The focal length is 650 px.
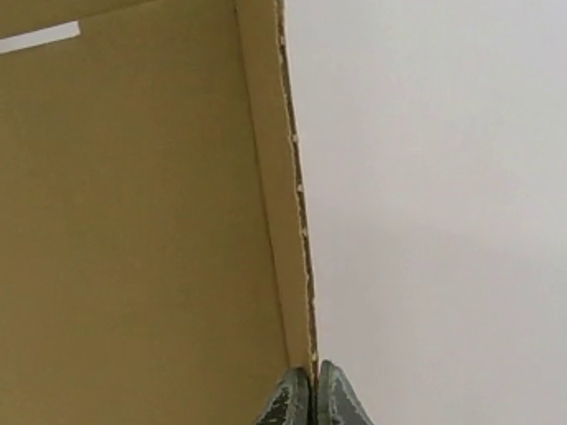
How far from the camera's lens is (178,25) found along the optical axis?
0.668 feet

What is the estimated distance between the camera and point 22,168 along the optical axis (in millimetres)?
208

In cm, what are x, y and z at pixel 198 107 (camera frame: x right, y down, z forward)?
(-2.6, -3.2, 20.8)

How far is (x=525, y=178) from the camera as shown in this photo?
494 mm

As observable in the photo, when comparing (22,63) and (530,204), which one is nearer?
(22,63)

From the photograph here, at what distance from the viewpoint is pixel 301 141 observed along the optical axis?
55.7 cm

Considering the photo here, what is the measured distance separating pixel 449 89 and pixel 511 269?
0.155 meters

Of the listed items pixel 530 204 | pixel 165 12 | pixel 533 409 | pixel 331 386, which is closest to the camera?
pixel 331 386

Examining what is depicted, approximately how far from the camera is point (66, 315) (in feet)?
0.712

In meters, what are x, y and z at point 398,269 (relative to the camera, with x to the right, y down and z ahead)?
(0.101, 0.051, 0.558)

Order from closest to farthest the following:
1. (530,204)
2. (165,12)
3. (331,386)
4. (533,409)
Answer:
(331,386) → (165,12) → (530,204) → (533,409)

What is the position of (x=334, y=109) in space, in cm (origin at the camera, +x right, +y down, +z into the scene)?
(4.2, -8.3, 53.6)

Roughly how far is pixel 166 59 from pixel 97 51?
2.1 centimetres

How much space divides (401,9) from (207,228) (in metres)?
0.337

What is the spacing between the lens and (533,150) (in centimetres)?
48.5

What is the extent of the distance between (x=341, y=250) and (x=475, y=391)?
0.589 feet

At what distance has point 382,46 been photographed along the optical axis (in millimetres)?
507

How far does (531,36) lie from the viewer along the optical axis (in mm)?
465

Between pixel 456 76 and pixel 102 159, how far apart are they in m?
0.349

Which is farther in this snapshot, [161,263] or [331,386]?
[161,263]

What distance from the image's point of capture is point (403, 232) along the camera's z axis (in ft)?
1.789

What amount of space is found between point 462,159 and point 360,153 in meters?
0.084
